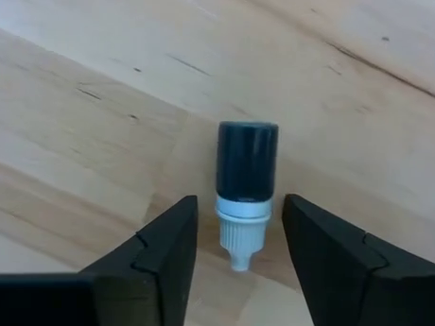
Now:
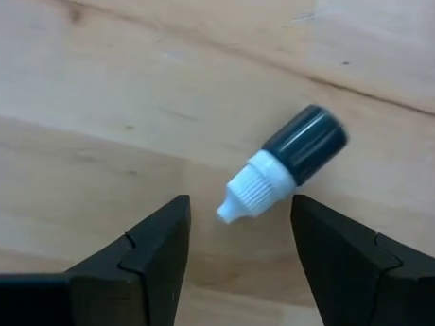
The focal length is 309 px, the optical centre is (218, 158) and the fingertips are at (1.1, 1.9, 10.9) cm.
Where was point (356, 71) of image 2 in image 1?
[394, 50]
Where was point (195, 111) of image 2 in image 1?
[206, 64]
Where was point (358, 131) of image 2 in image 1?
[381, 119]
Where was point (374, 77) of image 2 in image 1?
[415, 61]
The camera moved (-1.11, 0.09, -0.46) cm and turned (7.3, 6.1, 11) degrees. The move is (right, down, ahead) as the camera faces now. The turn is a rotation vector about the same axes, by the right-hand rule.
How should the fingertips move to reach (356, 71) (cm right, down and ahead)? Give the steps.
Same point in image 1: (394, 50)
Lens distortion: small
With the camera's turn undone = (394, 50) rotated by (-7.3, -6.1, -11) degrees = (329, 71)
Parallax in x = 329 - 356 = -27 px
Pixels from centre = 329 - 218 = 111 px
Depth = (focal length × move right - pixels from centre × move ahead) / parallax = (309 × (-1.11) - 111 × (-0.46)) / (-27) = (-342.99 - (-51.06)) / (-27) = -291.93 / (-27) = 10.8 cm
Right of the camera = (x - centre x) × depth / focal length = (356 - 218) × 10.8 / 309 = 4.8 cm
Down from the camera = (y - centre y) × depth / focal length = (71 - 158) × 10.8 / 309 = -3.0 cm
From the fingertips = (right, down, depth) - fingertips = (4.8, -3.0, 10.8) - (1.1, 1.9, 10.9) = (3.7, -4.9, -0.1) cm
Between the fingers? no
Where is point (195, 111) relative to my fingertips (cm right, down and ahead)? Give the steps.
Same point in image 1: (206, 64)
Lens distortion: small
With the camera's turn undone = (206, 64) rotated by (-7.3, -6.1, -11) degrees = (160, 112)
Parallax in x = 160 - 195 = -35 px
Pixels from centre = 160 - 218 = -58 px
Depth = (focal length × move right - pixels from centre × move ahead) / parallax = (309 × (-1.11) - (-58) × (-0.46)) / (-35) = (-342.99 - 26.68) / (-35) = -369.67 / (-35) = 10.6 cm
Right of the camera = (x - centre x) × depth / focal length = (195 - 218) × 10.6 / 309 = -0.8 cm
Down from the camera = (y - centre y) × depth / focal length = (111 - 158) × 10.6 / 309 = -1.6 cm
From the fingertips = (right, down, depth) - fingertips = (-0.8, -1.6, 10.6) - (1.1, 1.9, 10.9) = (-1.9, -3.5, -0.3) cm
Between the fingers? no
